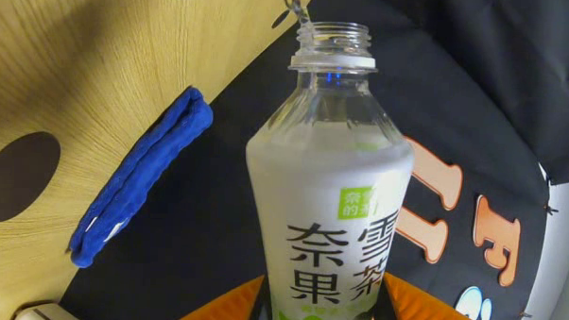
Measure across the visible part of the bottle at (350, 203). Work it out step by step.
True span ≈ 4.8 cm
Edges: (256, 203), (401, 203)
Apparent span = 401 - 256 = 145 px
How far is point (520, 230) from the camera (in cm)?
94.3
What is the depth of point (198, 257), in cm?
48.3
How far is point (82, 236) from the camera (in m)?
0.278
